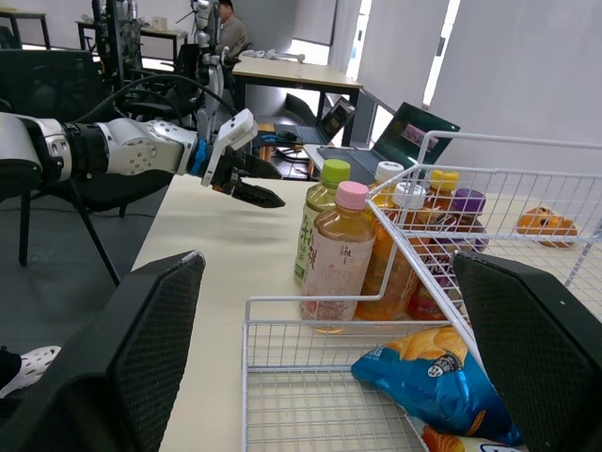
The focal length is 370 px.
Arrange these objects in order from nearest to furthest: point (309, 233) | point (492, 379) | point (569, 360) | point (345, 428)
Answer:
point (569, 360) → point (492, 379) → point (345, 428) → point (309, 233)

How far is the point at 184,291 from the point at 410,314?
361mm

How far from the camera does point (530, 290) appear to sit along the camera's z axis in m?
0.071

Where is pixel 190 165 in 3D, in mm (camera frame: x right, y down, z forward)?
(-155, -88, 508)

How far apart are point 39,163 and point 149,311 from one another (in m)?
0.384

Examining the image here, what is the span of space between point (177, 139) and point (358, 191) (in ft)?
0.882

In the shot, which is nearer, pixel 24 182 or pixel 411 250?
pixel 411 250

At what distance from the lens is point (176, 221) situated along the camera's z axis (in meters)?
0.540

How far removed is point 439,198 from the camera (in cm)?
38.1

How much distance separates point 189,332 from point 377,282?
1.018 feet

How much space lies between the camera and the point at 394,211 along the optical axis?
368 millimetres

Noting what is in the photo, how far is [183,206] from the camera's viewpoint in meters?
0.586

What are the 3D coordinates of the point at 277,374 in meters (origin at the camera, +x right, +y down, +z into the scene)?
(-0.023, 0.132, 0.334)

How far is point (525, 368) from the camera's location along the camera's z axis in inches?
2.83

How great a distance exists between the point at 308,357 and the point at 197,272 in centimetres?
28.1

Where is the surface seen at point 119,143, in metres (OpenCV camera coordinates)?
(-0.214, -0.100, 0.430)

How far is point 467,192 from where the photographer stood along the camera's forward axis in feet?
1.200

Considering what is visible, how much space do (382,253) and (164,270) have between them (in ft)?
1.010

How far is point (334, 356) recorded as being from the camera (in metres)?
0.357

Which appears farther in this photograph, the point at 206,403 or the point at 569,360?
the point at 206,403

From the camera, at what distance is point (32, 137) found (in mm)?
373

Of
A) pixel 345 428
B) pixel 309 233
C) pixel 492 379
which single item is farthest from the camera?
pixel 309 233

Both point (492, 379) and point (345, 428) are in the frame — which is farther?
point (345, 428)
